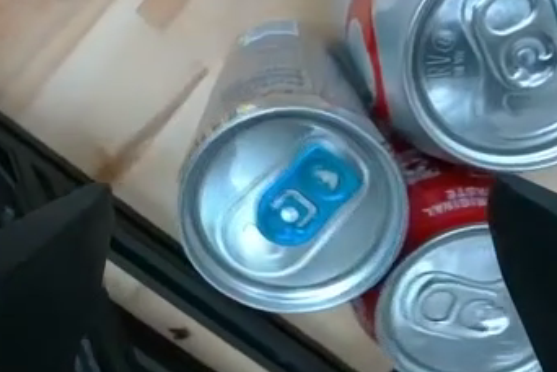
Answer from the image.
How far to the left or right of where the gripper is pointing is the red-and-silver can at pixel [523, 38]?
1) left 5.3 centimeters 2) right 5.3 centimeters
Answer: 2
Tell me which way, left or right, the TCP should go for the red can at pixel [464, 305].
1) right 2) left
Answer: 1
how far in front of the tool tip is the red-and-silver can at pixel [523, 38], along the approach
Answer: 2.0 centimeters
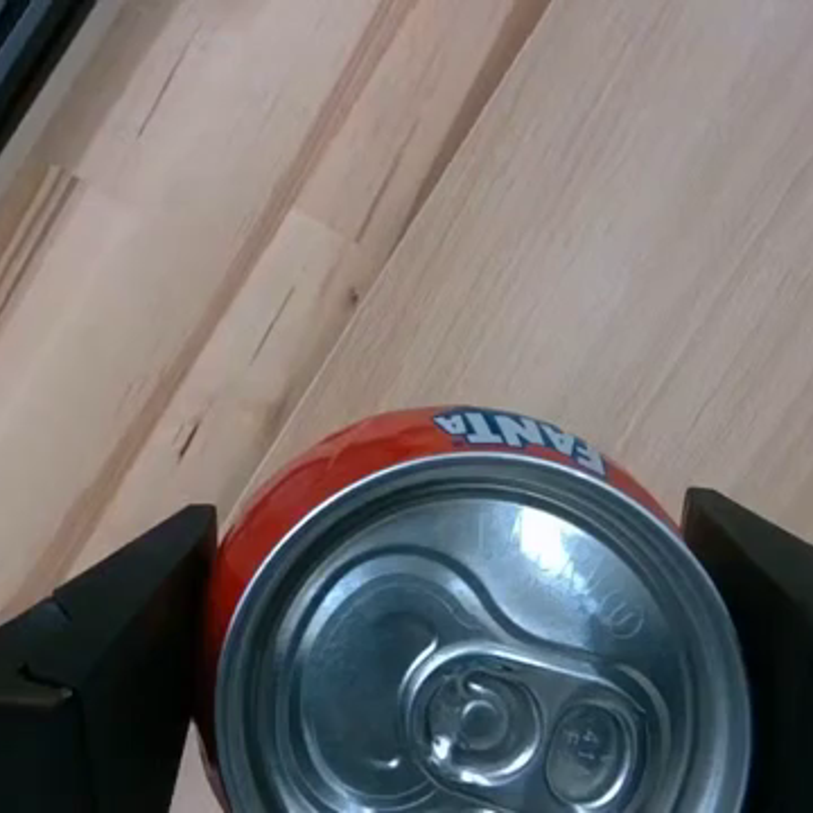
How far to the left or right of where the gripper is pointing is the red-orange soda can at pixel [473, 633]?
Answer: right 0.4 centimeters
